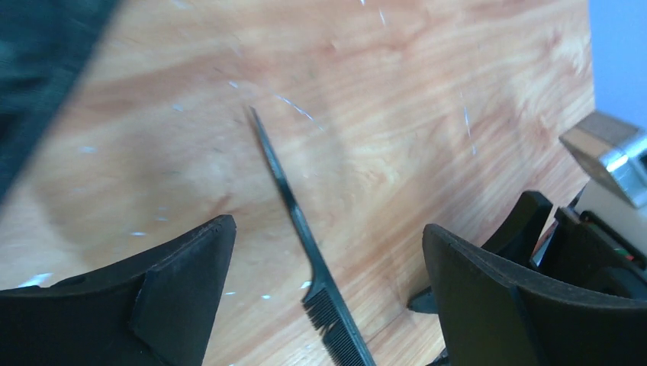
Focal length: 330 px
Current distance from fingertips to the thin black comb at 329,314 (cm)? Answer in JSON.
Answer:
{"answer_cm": 8.7}
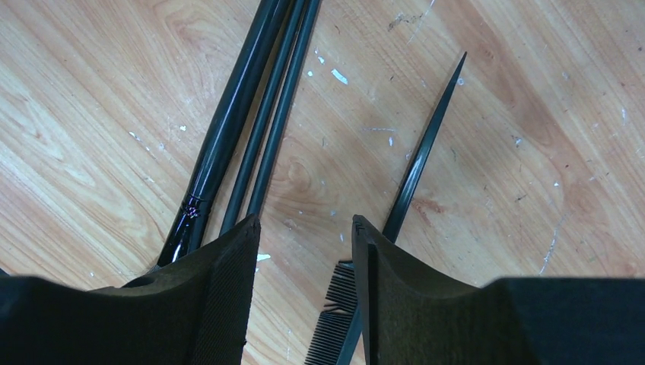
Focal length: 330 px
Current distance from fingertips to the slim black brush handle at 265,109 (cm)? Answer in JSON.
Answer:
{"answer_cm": 5.6}
